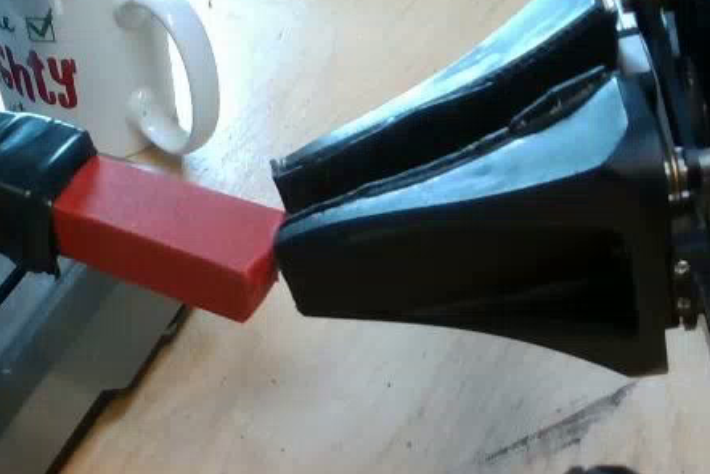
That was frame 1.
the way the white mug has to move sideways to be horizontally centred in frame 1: right.
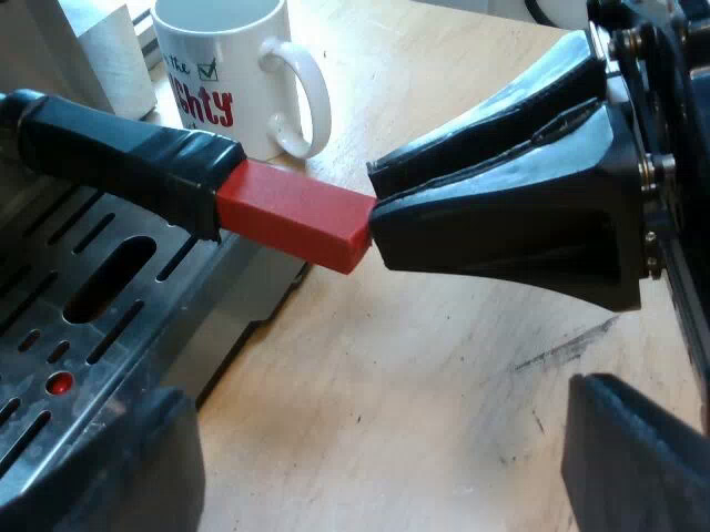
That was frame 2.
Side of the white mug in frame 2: left.
